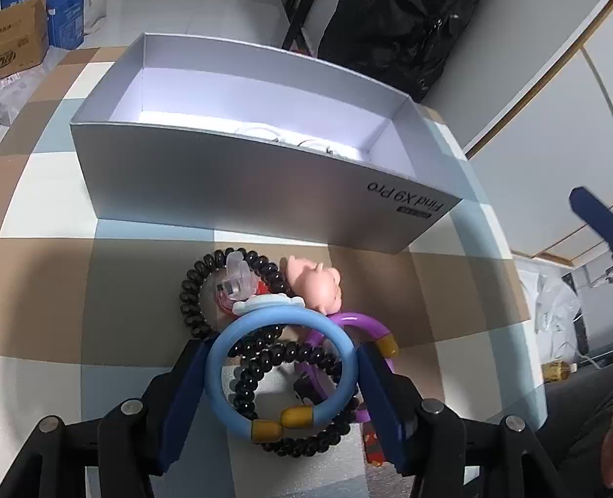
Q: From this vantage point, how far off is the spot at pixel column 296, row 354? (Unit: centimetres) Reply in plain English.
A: Roughly 11.5 centimeters.
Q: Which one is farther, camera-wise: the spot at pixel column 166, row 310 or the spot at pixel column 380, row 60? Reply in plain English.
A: My answer is the spot at pixel column 380, row 60.
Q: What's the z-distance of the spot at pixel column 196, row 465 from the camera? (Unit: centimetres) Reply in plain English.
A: Its depth is about 8.9 centimeters.
